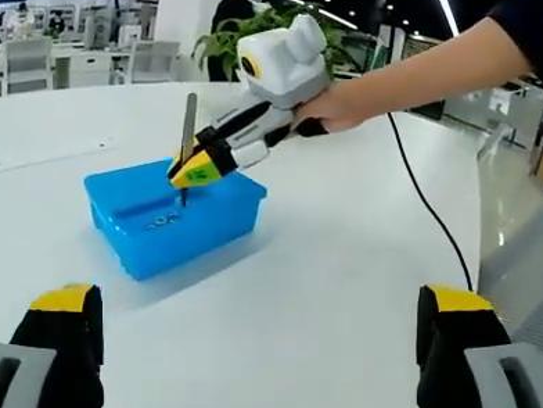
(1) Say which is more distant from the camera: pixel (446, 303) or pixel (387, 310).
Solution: pixel (387, 310)
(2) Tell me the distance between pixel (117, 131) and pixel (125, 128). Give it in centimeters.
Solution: approx. 3.0cm
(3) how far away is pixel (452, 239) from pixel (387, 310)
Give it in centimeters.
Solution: approx. 21.2cm
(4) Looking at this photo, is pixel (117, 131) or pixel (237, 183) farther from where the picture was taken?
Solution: pixel (117, 131)
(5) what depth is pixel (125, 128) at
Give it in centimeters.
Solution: approx. 54.7cm
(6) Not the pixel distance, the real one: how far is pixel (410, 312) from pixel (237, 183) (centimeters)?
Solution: approx. 24.0cm
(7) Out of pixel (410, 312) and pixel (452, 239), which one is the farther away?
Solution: pixel (452, 239)
